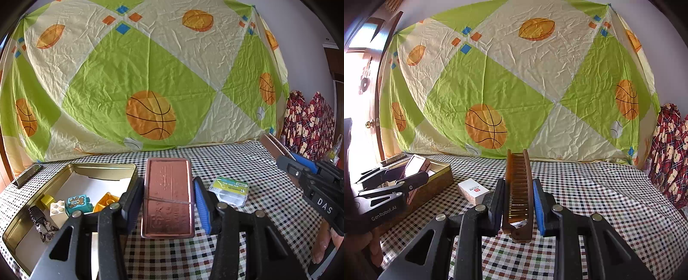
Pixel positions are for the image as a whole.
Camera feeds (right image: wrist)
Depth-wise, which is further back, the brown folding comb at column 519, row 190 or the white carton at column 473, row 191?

the white carton

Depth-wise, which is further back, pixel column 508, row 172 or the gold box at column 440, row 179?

the gold box at column 440, row 179

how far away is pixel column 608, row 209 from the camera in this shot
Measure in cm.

21.0 cm

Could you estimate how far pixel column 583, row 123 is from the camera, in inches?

15.8 in

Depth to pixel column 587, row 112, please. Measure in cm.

39.0 cm

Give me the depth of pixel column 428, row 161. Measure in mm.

159 mm

